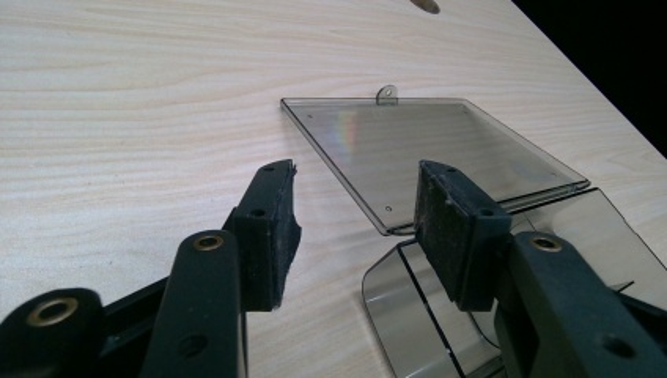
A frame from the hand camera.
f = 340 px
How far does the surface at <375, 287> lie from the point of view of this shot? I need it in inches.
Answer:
6.2 inches.
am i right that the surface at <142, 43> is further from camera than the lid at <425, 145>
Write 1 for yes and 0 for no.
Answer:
0
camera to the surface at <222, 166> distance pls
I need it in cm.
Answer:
18.4 centimetres.
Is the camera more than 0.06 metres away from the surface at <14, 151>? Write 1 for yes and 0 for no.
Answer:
1
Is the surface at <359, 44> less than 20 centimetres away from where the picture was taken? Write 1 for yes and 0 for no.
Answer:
0
